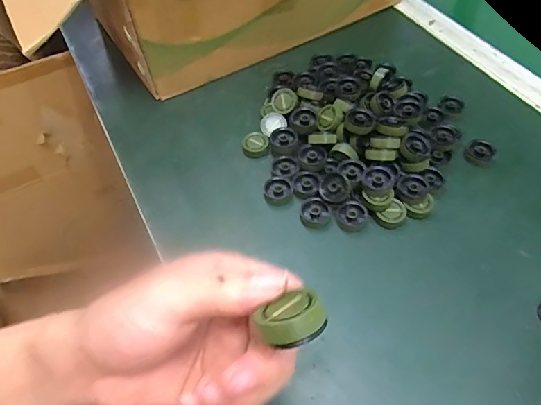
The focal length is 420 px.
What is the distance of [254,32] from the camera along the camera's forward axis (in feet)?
1.51

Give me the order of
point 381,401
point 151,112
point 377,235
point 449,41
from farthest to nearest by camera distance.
point 449,41, point 151,112, point 377,235, point 381,401

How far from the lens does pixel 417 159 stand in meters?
0.38

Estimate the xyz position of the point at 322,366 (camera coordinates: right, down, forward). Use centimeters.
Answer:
(3.6, 11.5, 29.6)

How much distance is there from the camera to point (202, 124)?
1.448ft

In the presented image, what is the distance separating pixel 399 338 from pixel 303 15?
1.166 feet

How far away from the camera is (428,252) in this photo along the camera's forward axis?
13.55 inches

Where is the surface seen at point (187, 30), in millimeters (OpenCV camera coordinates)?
(-82, -169, 417)

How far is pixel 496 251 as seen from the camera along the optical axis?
0.34 metres

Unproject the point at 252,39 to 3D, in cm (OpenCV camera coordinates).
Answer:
(-2.0, -17.9, 46.5)

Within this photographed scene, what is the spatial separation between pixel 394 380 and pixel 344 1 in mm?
412

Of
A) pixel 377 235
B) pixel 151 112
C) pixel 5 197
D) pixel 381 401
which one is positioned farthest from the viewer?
pixel 5 197

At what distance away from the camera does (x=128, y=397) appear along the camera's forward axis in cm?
19.9

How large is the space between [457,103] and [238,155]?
228 mm

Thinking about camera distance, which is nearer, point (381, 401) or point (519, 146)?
point (381, 401)

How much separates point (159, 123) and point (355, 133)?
20.5 cm

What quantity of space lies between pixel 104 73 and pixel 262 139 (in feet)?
0.76

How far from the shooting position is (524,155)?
1.313ft

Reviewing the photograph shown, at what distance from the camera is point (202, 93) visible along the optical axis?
475mm

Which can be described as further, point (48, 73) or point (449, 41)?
point (48, 73)

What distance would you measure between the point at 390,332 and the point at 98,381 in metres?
0.20

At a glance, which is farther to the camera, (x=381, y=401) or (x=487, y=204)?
(x=487, y=204)

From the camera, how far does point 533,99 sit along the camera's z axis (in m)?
0.44
